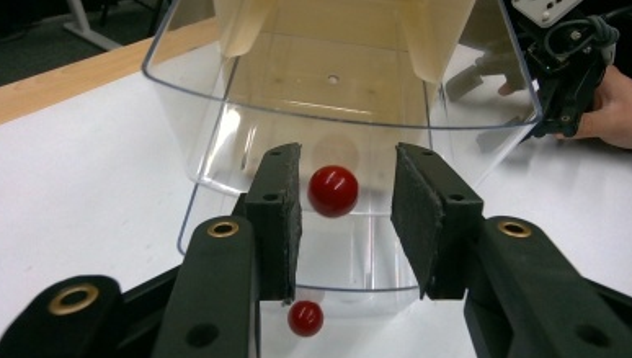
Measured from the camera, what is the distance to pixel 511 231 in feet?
0.247

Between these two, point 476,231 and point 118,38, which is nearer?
point 476,231

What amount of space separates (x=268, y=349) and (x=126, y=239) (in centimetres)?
11.6

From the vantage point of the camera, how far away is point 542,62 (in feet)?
1.024

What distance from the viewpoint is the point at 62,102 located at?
1.069 ft

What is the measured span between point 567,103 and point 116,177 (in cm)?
36.0

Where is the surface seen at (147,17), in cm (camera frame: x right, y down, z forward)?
(-99.5, -95.7, 211.9)

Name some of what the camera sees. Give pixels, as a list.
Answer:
- clear plastic drawer [224,110]

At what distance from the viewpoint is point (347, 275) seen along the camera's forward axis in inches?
8.76

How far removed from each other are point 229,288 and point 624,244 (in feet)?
1.067

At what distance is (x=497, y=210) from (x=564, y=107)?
0.341 ft

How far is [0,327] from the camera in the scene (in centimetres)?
18.3

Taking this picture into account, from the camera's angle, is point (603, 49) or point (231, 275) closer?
point (231, 275)

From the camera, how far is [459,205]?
3.02 inches

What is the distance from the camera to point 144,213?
0.243 m

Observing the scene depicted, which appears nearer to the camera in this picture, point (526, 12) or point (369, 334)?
point (369, 334)

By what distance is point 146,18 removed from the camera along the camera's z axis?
210.5 cm

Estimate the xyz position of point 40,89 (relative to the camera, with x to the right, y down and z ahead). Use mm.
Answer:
(-285, -93, 371)
